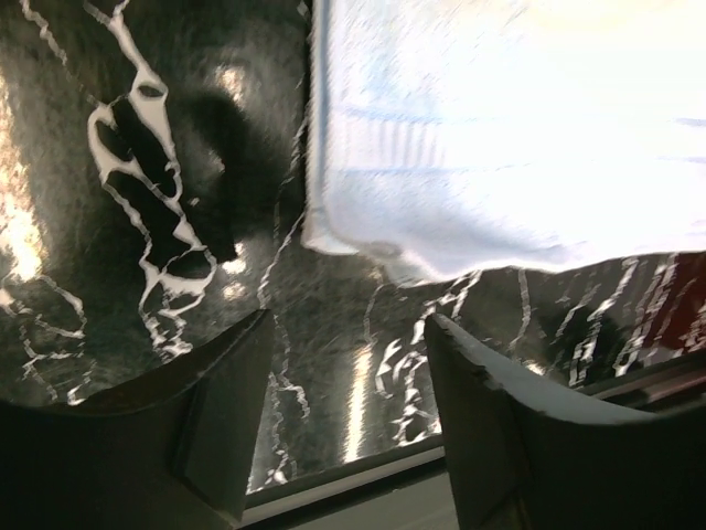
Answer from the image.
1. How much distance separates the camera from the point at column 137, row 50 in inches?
5.0 in
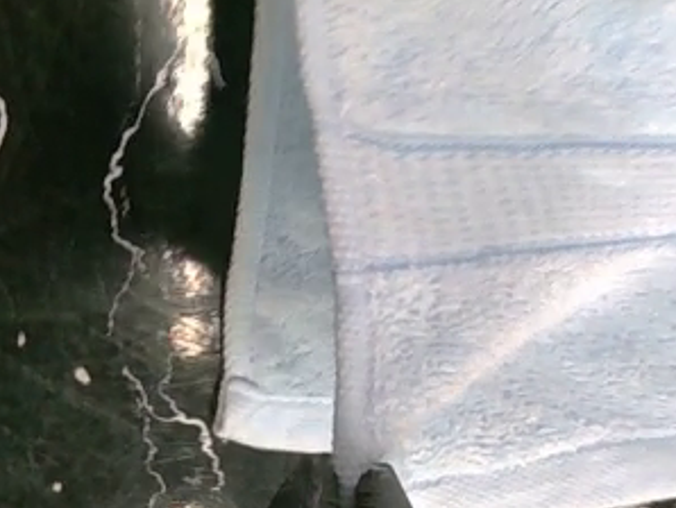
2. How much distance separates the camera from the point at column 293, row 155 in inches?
7.3 in
